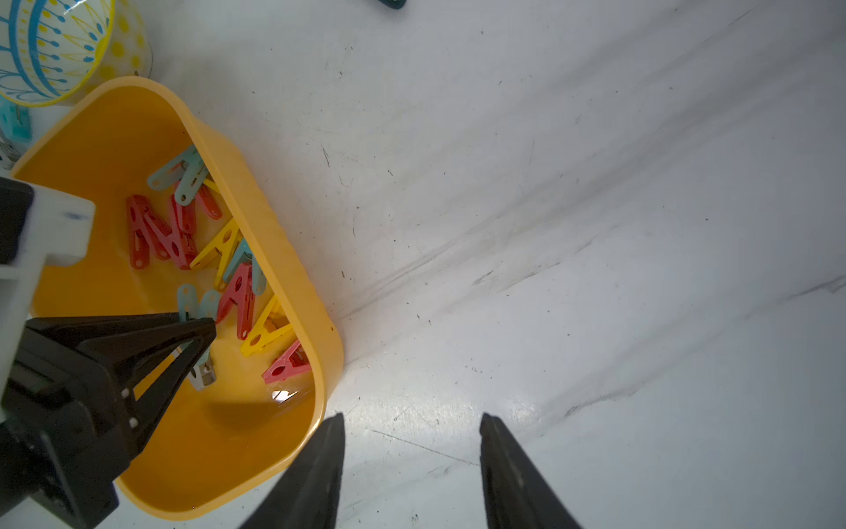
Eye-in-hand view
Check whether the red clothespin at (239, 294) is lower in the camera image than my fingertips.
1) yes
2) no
2
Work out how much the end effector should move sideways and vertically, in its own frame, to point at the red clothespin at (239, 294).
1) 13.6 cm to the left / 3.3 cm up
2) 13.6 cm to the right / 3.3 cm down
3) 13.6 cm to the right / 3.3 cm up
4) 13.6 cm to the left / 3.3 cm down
4
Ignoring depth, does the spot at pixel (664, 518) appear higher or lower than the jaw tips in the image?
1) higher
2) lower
2
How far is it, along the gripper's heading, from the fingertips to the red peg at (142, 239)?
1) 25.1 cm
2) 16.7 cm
2
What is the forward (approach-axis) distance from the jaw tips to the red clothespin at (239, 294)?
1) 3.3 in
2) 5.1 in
2
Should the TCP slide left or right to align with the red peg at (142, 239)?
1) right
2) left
2
